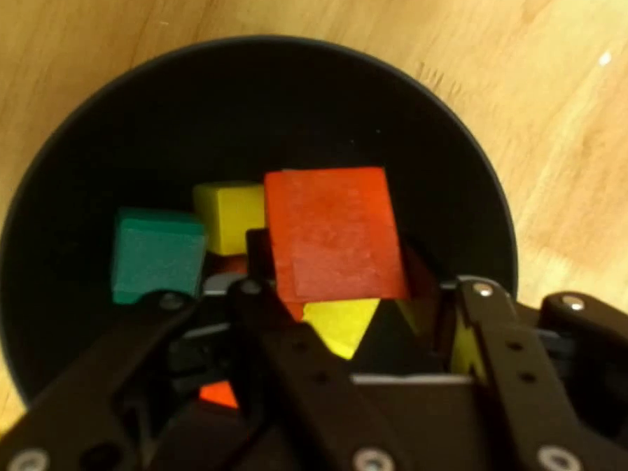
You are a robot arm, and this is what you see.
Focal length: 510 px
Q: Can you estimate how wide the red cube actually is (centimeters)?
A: 3.9 cm
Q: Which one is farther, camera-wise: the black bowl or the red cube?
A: The black bowl
